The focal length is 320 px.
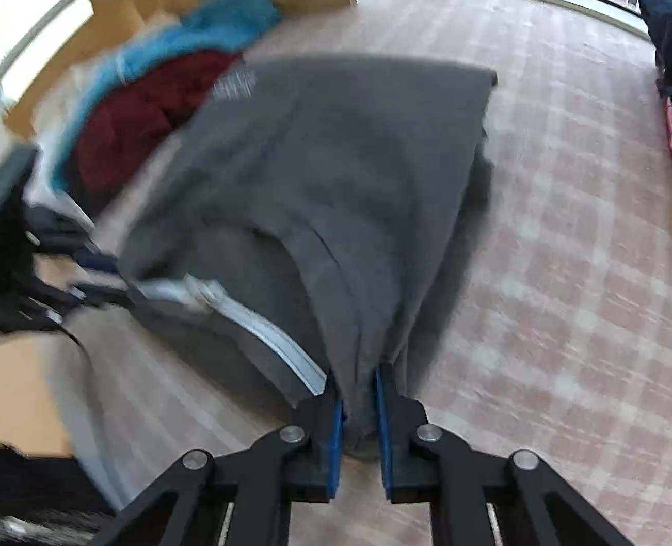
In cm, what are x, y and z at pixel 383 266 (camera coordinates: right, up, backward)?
(1.9, 0.3, -12.8)

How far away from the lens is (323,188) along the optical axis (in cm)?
15.2

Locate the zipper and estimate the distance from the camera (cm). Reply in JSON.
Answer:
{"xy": [266, 333], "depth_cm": 12.9}

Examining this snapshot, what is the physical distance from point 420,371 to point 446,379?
0.044ft

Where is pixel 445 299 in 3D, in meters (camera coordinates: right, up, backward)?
(0.054, -0.013, -0.152)

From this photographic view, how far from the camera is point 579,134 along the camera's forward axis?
16.0 centimetres

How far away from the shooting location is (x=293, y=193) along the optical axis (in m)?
0.16

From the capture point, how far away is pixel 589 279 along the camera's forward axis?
130 millimetres

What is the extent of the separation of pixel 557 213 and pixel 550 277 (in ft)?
0.14

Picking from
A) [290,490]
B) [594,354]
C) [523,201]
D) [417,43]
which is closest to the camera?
[290,490]

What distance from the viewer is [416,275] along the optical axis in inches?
5.04

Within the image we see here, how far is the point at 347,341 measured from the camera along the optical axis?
0.11 metres

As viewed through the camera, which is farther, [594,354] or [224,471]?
[594,354]

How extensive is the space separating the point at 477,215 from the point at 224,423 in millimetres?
198

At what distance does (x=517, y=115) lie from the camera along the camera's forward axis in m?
0.18

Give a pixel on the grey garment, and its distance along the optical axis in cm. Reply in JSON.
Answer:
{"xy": [337, 167], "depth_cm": 15.5}

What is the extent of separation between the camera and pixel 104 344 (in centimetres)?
25.3

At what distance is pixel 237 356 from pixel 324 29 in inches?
16.93
